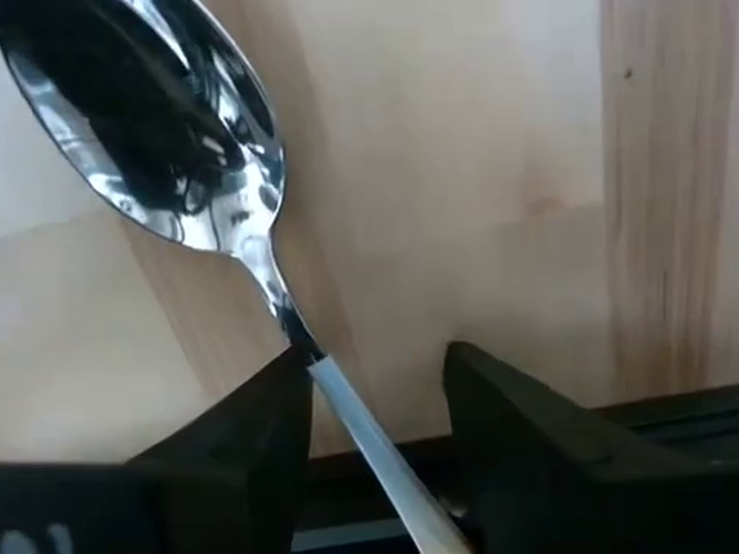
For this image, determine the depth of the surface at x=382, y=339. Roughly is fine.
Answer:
5 in
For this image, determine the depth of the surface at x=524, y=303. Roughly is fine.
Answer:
5 in
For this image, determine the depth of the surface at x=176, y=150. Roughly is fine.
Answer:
3 in
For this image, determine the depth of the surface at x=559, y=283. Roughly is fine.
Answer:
5 in
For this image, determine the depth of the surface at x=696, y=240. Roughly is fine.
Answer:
4 in
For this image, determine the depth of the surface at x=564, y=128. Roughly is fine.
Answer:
4 in
